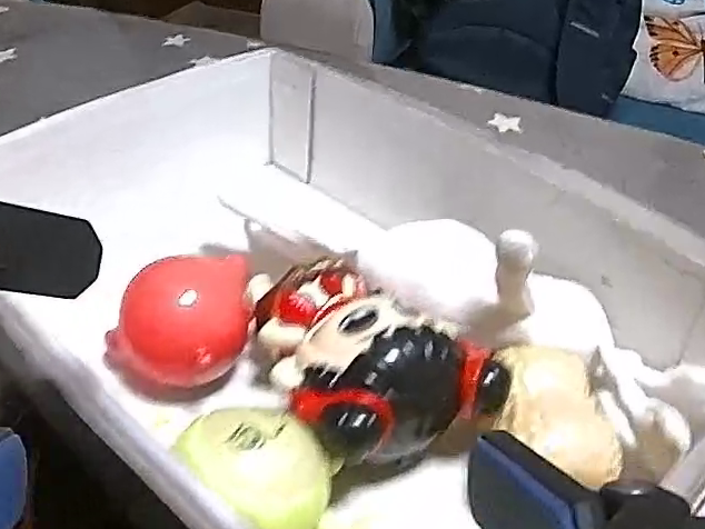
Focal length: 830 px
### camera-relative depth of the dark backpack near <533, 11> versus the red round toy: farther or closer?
farther

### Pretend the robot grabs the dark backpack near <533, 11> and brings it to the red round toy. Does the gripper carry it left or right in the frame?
left

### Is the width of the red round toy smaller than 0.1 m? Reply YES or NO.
YES

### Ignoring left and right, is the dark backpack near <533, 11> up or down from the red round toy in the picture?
up

